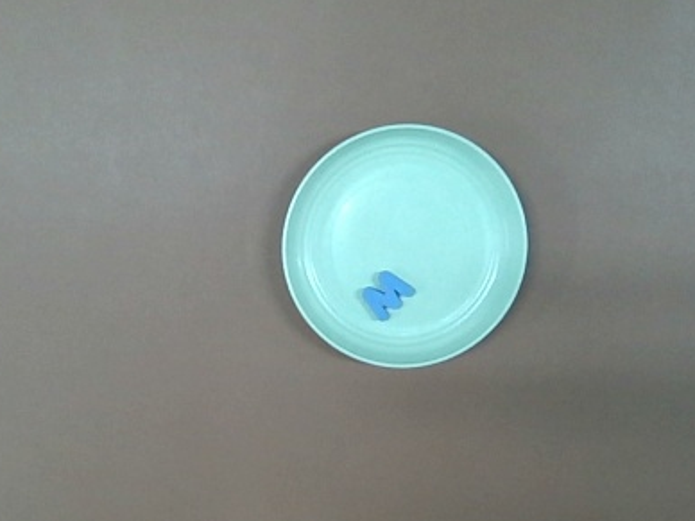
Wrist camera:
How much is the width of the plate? 19.7 cm
